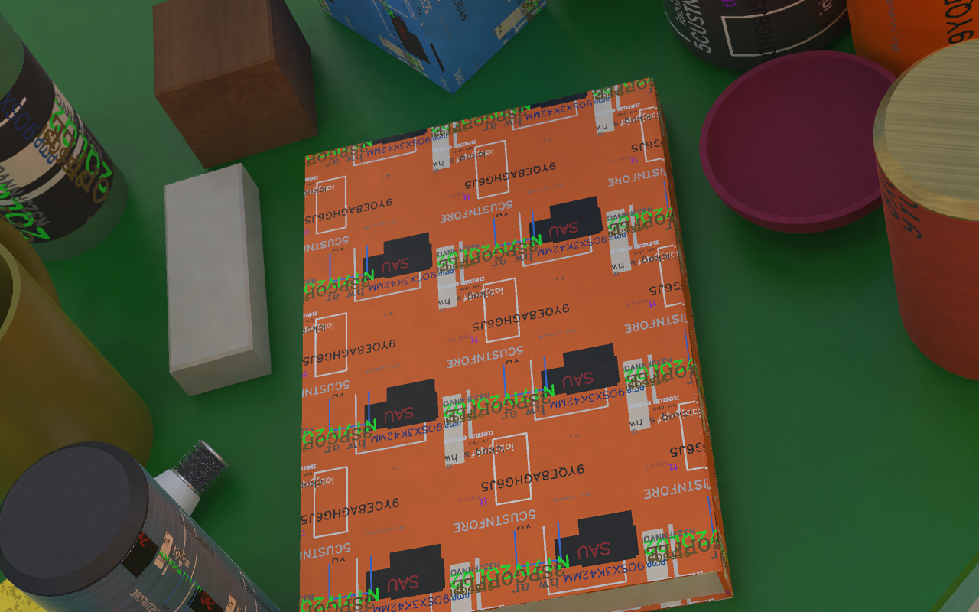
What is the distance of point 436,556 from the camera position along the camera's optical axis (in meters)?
0.610

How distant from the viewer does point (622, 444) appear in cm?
61.3

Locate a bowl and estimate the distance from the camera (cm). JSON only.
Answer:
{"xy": [798, 141], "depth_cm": 68.9}

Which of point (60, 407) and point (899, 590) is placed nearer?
point (899, 590)

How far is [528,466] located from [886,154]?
172mm

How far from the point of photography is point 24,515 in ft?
1.748

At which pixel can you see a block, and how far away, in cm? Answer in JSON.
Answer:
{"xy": [216, 281], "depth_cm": 71.1}

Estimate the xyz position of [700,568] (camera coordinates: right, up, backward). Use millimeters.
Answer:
(72, -89, -579)

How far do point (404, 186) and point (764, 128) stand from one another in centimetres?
15.0

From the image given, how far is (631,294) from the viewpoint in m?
0.647

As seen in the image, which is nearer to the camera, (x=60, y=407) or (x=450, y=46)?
(x=60, y=407)

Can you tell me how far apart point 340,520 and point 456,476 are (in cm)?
4.6

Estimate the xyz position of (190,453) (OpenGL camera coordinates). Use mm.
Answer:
(-118, -58, -669)

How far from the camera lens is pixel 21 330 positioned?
0.616 metres

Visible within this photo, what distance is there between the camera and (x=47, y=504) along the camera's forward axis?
0.532 m

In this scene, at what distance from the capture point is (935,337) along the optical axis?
0.601 m

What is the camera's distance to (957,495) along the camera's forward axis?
0.593 m

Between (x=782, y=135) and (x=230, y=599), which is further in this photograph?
(x=782, y=135)

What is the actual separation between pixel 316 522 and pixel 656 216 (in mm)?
177
